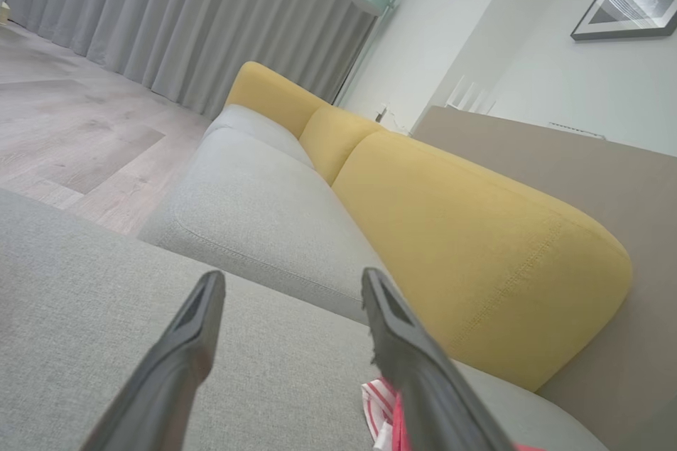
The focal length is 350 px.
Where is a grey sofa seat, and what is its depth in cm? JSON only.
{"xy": [251, 216], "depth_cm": 67.5}
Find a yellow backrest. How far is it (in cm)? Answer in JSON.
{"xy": [509, 269], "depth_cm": 64.0}
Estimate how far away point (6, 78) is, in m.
1.70
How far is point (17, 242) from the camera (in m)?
0.30
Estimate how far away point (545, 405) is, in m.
0.60
